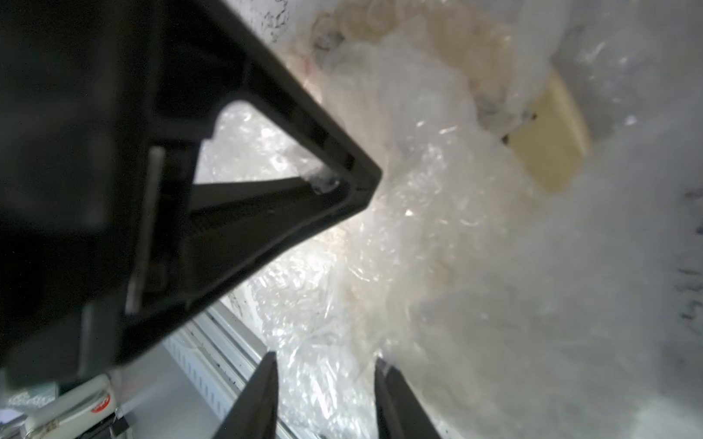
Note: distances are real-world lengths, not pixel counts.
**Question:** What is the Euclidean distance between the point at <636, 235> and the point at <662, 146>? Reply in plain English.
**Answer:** Looks like 2.5cm.

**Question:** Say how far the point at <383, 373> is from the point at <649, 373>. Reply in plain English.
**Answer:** Approximately 8.7cm.

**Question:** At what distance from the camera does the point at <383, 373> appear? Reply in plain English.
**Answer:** About 8.6cm from the camera.

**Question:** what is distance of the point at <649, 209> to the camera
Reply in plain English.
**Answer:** Estimated at 9.3cm.

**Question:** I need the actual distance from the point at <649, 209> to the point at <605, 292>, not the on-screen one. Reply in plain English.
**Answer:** It comes to 2.7cm.

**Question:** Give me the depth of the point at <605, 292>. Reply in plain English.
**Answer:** It's about 10.2cm away.

